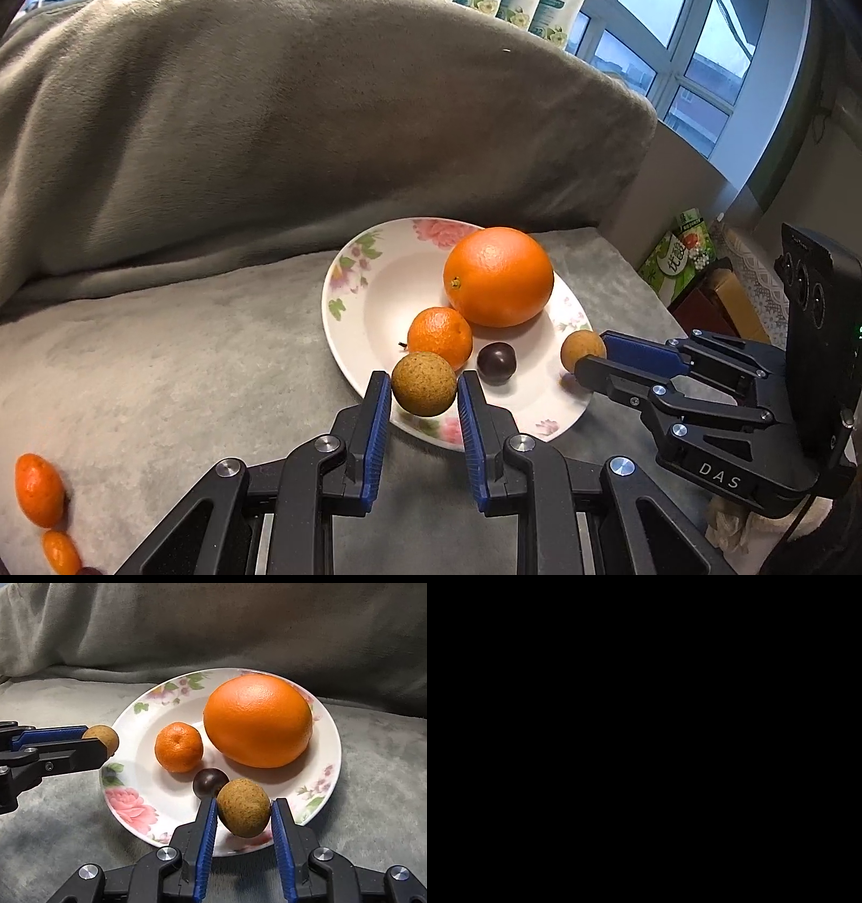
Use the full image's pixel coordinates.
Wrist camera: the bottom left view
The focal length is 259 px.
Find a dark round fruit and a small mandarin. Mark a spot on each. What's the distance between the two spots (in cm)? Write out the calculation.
Dark round fruit: at (209, 781), depth ≈ 16.8 cm
Small mandarin: at (178, 747), depth ≈ 17.9 cm
Difference across the image ≈ 3.2 cm
Depth difference = 17.9 − 16.8 = 1.1 cm
Total distance = √(difference across the image² + depth difference²) = √(3.2² + 1.1²) = 3.4 cm
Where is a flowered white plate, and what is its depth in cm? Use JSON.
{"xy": [139, 776], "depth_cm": 18.2}
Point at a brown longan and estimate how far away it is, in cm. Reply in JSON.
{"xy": [103, 738], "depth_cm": 14.5}
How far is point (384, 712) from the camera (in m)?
0.24
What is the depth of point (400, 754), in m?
0.20
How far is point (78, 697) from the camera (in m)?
0.29
